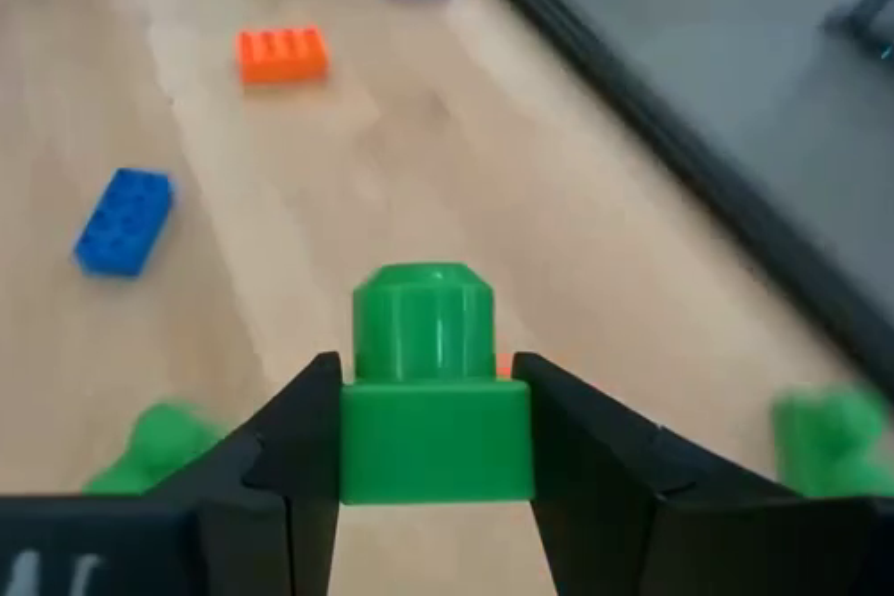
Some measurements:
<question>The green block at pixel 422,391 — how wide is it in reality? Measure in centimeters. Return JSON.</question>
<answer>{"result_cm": 2.9}</answer>
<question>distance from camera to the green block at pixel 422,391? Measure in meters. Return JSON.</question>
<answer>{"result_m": 0.091}</answer>
